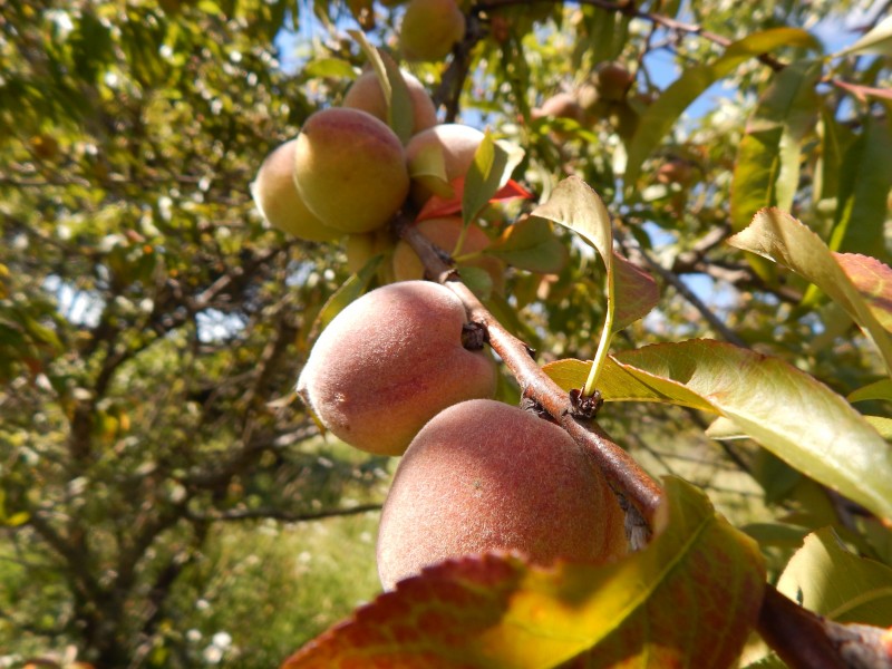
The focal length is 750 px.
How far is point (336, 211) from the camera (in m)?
0.26
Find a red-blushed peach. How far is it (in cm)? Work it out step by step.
Pixel: (495, 493)
Edge pixels: (388, 497), (611, 493)
Size in the image = √((611 − 388)² + (497 − 493)²) = 223 px
Real size ≈ 4.9 cm
Depth = focal length × real size / size in the image = 750 × 4.9 / 223 = 16.5 cm
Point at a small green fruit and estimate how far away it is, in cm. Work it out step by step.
Pixel: (350, 170)
Edge pixels: (320, 112), (380, 226)
Size in the image = √((380 − 320)² + (226 − 112)²) = 129 px
Real size ≈ 4.4 cm
Depth = focal length × real size / size in the image = 750 × 4.4 / 129 = 25.6 cm
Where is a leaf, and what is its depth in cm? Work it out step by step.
Pixel: (697, 86)
Edge pixels: (623, 177), (797, 28)
Size in the image = √((797 − 623)² + (177 − 28)²) = 229 px
Real size ≈ 9.8 cm
Depth = focal length × real size / size in the image = 750 × 9.8 / 229 = 32.1 cm
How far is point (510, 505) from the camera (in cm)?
16.0
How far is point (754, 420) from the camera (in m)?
0.14
